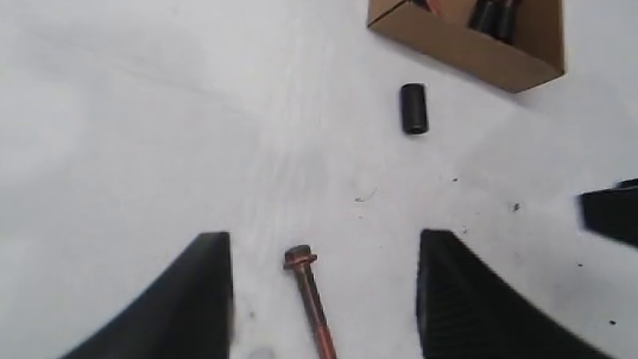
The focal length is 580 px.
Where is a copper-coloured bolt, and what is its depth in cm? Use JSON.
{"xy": [314, 312], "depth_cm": 32.7}
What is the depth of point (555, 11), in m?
0.47
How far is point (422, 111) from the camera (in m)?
0.41
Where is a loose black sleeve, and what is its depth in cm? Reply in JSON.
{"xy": [412, 107], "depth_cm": 40.7}
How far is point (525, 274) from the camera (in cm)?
42.9
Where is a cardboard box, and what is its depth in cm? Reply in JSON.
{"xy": [466, 57], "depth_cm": 44.2}
